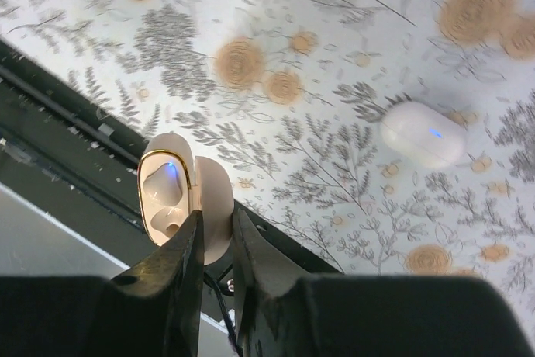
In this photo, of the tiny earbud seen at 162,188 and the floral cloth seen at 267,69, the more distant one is the floral cloth.
